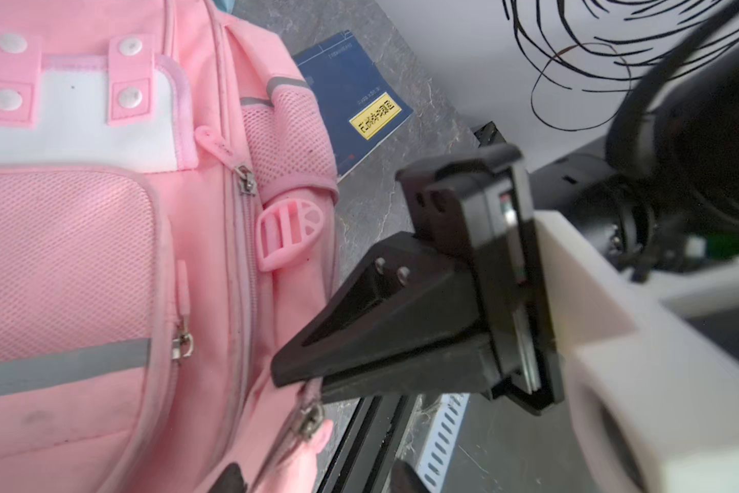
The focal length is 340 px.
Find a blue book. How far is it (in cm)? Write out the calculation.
Location: (362, 108)
Edges: (303, 51), (376, 145)
Apparent span = sqrt((376 - 303)^2 + (145 - 51)^2) = 119 px
True span ≈ 13.0 cm
Depth = focal length * true span / apparent span = 340 * 13.0 / 119 = 37.1 cm
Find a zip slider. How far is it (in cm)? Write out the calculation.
Location: (209, 138)
Edges: (198, 127), (256, 191)
Apparent span = sqrt((256 - 198)^2 + (191 - 127)^2) = 86 px
True span ≈ 4.9 cm
Depth = focal length * true span / apparent span = 340 * 4.9 / 86 = 19.4 cm
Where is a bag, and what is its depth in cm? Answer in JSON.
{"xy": [79, 274], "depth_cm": 13.6}
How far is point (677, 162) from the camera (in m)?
0.12
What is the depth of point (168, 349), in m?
0.14
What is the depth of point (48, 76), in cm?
18.3
